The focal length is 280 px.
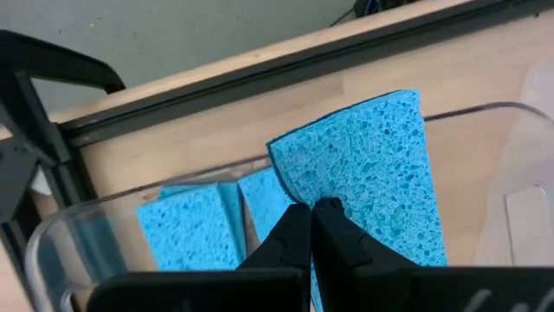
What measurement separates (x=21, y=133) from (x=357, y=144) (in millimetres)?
222

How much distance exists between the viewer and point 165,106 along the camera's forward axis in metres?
0.213

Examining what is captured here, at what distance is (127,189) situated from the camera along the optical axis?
0.776 ft

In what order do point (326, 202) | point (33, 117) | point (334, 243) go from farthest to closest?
1. point (33, 117)
2. point (326, 202)
3. point (334, 243)

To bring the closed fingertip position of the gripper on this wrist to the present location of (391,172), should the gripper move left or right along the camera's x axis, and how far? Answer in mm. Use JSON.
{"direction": "right", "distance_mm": 33}

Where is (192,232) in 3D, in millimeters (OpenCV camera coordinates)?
(-63, 53, 203)

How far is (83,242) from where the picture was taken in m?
0.223

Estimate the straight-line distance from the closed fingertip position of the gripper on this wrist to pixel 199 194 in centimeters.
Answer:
11.2

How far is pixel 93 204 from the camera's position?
0.232m

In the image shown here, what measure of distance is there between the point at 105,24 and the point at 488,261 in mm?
1009

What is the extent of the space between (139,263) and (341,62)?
9.40 inches

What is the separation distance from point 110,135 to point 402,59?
0.235 m

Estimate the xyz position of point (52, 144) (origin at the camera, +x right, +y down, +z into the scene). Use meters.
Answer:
(-0.169, -0.011, 0.206)

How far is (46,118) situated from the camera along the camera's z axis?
0.204 meters

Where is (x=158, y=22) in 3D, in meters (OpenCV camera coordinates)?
(-0.345, -0.392, 0.796)

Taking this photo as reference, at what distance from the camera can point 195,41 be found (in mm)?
798

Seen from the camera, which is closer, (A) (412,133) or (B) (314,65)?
(A) (412,133)

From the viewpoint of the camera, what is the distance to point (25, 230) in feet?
0.739

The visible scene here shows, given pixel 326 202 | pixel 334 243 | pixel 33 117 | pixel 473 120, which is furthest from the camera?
pixel 473 120

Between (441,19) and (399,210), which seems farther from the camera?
(441,19)

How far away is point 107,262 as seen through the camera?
0.233 meters

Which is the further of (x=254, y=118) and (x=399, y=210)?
(x=254, y=118)

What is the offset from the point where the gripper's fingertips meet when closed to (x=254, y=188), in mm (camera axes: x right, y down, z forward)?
(-28, 3, 99)

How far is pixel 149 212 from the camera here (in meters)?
0.200

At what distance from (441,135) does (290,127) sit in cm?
12.2

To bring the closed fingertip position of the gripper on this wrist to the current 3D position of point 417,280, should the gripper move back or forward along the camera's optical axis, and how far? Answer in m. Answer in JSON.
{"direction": "back", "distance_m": 0.074}

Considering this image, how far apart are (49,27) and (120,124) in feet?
2.912
